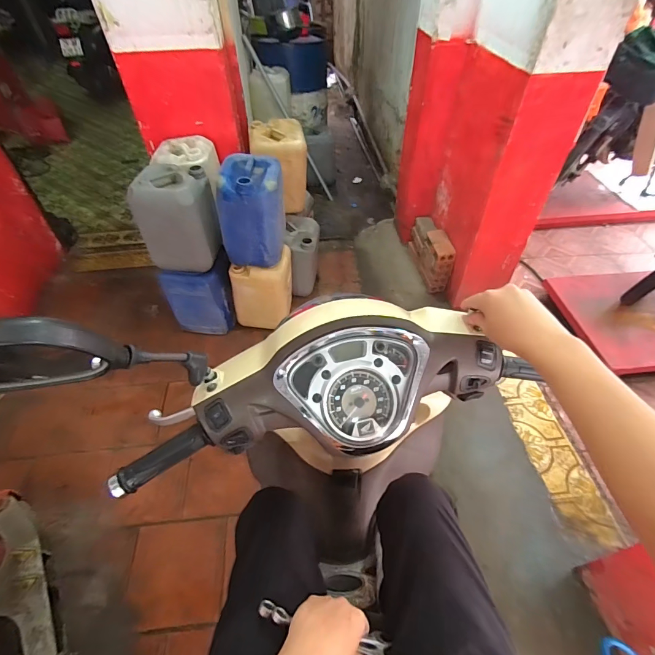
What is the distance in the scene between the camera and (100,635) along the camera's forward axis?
1163mm

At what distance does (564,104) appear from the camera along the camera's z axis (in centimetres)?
126.4

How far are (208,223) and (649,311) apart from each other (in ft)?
6.866

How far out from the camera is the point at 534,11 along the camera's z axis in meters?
1.179

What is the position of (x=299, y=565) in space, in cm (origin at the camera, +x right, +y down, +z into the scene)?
(-3.9, 33.6, 52.0)

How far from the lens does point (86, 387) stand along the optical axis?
1593mm

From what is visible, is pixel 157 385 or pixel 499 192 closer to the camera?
pixel 499 192

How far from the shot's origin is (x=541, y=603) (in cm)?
109.1

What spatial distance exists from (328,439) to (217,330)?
1.509m

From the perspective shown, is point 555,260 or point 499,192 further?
point 555,260

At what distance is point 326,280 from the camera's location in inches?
84.55

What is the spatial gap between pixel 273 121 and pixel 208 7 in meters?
0.454

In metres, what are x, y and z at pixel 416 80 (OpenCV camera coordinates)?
(0.436, -1.215, 1.811)

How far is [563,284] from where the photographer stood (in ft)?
6.839

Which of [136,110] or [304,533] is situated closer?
[304,533]

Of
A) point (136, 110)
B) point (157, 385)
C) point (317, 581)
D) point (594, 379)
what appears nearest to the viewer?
point (594, 379)

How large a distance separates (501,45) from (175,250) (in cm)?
146.6

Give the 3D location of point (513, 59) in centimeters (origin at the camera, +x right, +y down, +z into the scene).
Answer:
(64.4, -93.0, 127.8)

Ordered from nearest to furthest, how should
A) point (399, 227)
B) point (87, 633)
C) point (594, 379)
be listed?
point (594, 379), point (87, 633), point (399, 227)

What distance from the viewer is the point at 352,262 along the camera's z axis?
223.9 cm

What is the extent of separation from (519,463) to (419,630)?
1068 mm

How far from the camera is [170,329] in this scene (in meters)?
1.831

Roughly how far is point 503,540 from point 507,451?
0.978 feet
